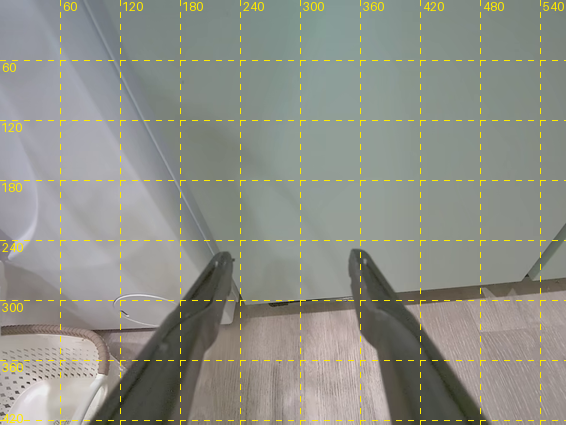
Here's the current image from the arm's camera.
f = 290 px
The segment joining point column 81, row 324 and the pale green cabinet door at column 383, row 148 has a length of 0.551 meters.
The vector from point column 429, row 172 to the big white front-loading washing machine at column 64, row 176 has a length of 0.334 meters.
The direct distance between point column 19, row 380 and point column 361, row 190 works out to 0.615 meters.
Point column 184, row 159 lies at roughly 0.251 meters from the camera.
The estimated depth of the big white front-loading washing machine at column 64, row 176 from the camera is 0.257 meters.
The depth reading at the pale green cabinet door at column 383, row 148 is 0.245 meters.
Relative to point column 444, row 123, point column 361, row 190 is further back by 0.048 meters.
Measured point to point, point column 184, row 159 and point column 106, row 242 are 0.156 meters apart.
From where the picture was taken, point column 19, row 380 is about 0.451 meters away.
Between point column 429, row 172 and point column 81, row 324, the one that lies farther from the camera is point column 81, row 324.
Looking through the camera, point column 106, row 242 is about 0.323 meters away.
